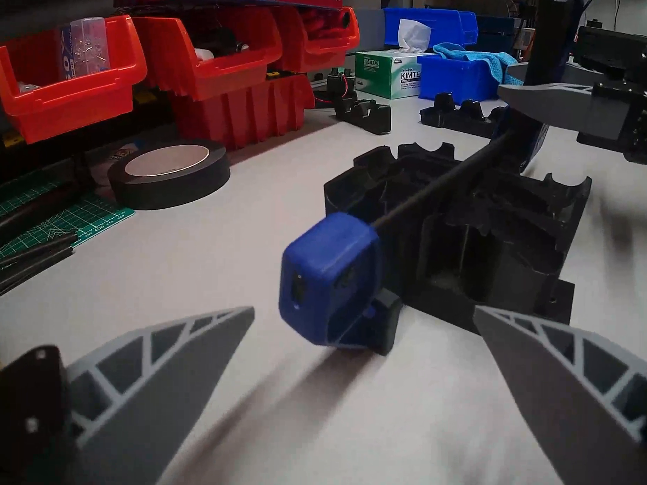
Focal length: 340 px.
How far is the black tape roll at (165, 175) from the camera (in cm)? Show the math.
Actual size ~ 10.4 cm
Edges: (112, 189), (228, 160)
Apparent size = sqrt((228 - 112)**2 + (189 - 160)**2) = 120 px
Distance from the camera = focal length * actual size / apparent size = 340 * 10.4 / 120 = 29.5 cm
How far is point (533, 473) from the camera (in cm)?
11.1
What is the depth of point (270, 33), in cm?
32.0
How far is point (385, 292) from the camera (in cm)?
14.7
